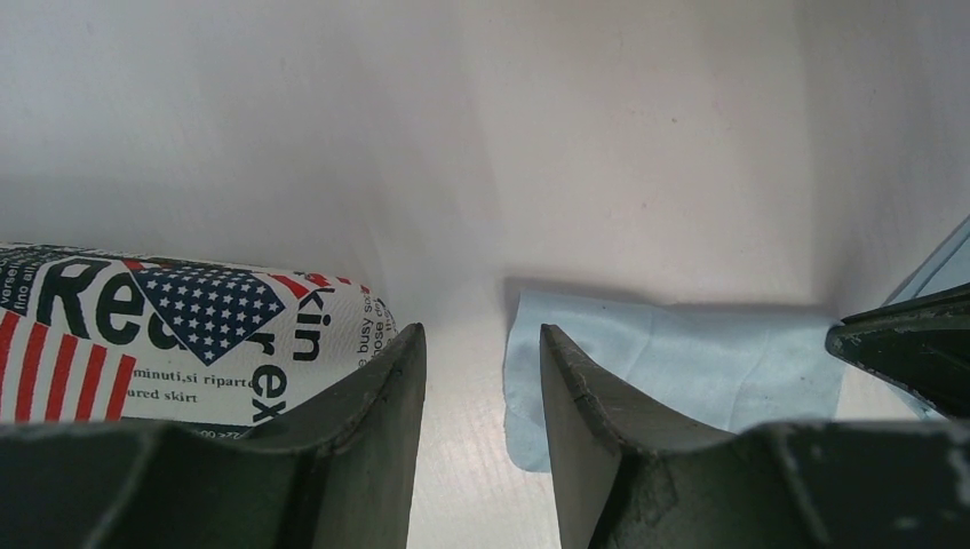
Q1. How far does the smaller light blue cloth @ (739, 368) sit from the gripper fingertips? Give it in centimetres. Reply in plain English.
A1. My estimate: 11.6 centimeters.

